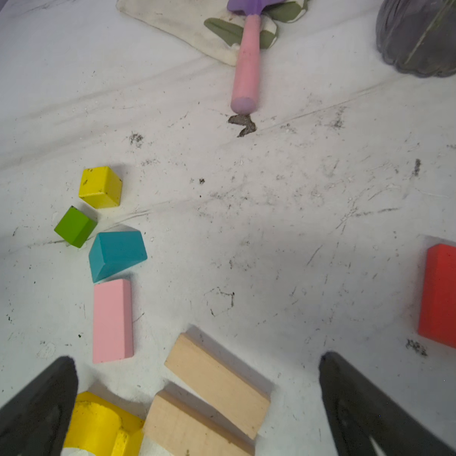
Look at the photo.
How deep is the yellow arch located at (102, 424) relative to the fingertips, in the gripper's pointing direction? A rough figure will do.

about 46 millimeters

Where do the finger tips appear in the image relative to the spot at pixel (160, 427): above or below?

above

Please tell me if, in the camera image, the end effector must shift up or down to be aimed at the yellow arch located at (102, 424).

down

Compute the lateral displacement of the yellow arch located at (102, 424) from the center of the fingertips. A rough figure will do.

left: 67 millimeters

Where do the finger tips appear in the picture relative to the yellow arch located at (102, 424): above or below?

above

